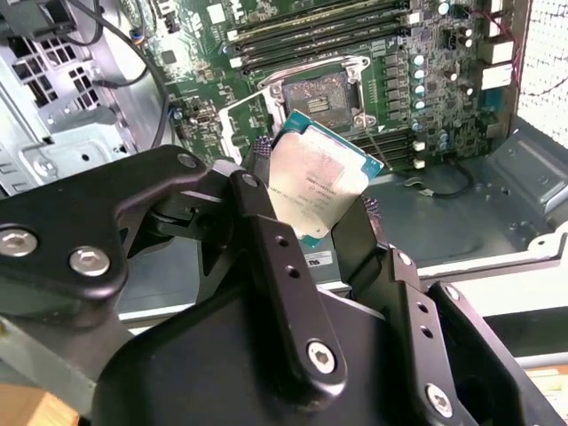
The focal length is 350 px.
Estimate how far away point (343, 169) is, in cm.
14.3
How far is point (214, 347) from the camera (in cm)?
6.2
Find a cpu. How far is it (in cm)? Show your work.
Position in the image: (324, 186)
Endpoints: (270, 152), (349, 207)
Size in the image = sqrt((349 - 270)**2 + (207 - 152)**2) = 96 px
Actual size ~ 4.2 cm
Distance = focal length * actual size / size in the image = 350 * 4.2 / 96 = 15.3 cm
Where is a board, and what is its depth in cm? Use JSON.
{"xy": [441, 65], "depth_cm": 31.0}
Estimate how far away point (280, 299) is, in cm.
7.0
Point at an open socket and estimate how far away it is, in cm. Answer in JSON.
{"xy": [324, 93], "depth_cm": 32.4}
